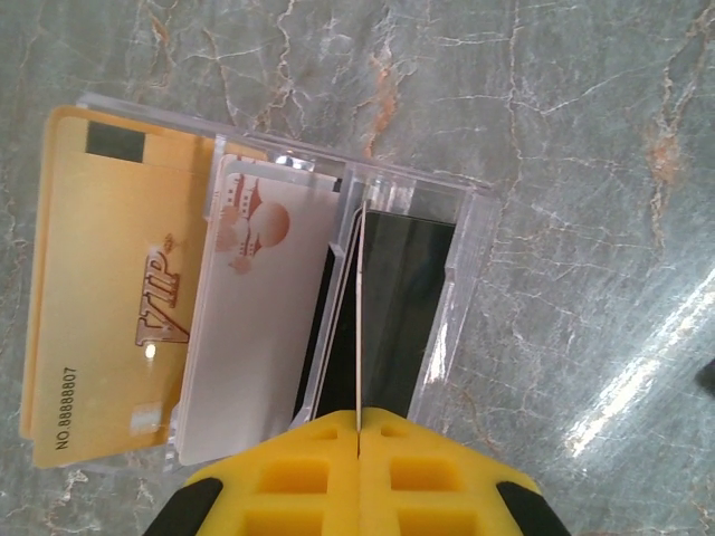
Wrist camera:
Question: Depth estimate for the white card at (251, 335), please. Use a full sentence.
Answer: The distance between the lens and the white card at (251, 335) is 12.5 centimeters.

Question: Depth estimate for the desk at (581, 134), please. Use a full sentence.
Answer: The distance between the lens and the desk at (581, 134) is 15.4 centimeters.

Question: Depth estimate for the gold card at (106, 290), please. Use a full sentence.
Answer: The distance between the lens and the gold card at (106, 290) is 11.4 centimeters.

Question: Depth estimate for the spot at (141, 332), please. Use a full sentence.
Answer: The distance between the lens and the spot at (141, 332) is 12.2 centimeters.

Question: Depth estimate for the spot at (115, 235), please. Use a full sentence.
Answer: The distance between the lens and the spot at (115, 235) is 11.2 centimeters.

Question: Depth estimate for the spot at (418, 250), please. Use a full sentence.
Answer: The distance between the lens and the spot at (418, 250) is 12.2 centimeters.

